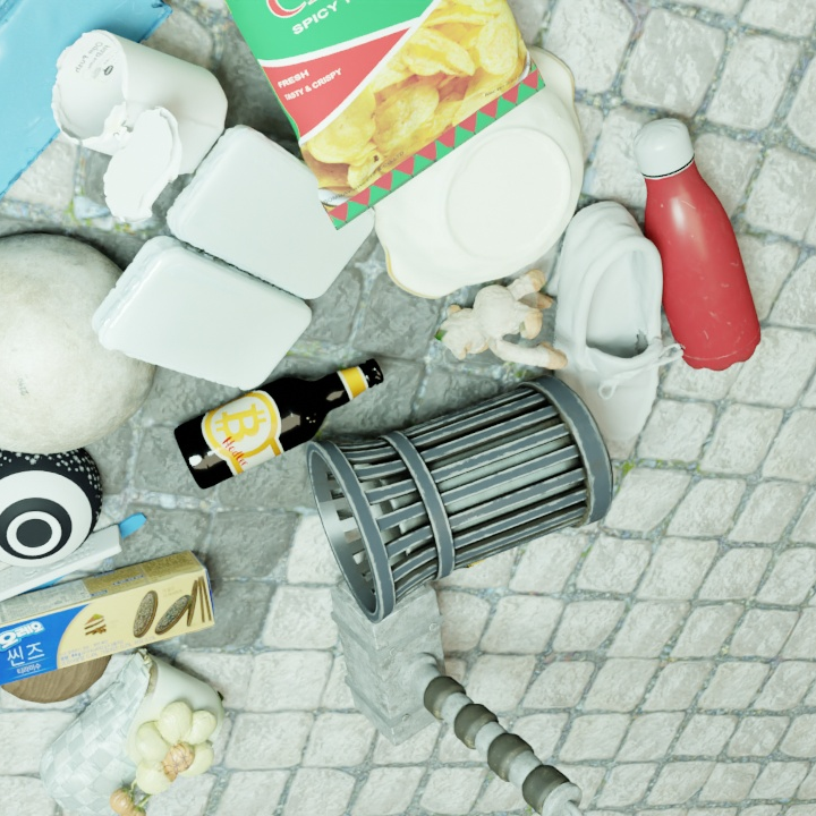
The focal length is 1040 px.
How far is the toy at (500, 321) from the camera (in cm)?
89.2
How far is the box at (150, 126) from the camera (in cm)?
68.6
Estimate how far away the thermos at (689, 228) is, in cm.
89.9
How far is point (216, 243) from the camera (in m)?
0.765
